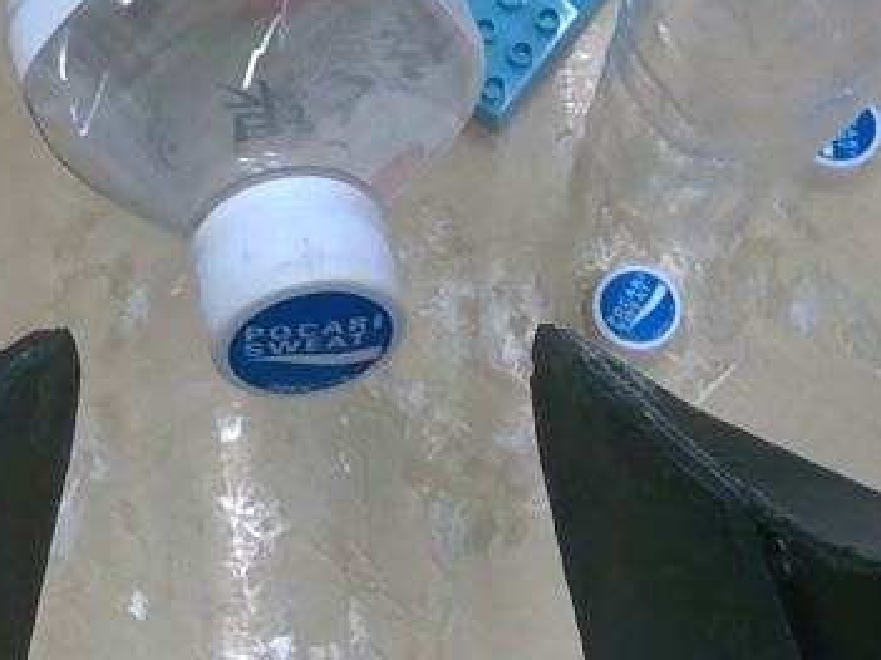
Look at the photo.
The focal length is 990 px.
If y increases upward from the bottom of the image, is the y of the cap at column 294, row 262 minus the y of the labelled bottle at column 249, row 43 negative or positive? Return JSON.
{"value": "negative"}
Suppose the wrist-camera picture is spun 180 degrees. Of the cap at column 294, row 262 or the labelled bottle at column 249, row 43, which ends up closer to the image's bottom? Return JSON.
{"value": "the labelled bottle"}
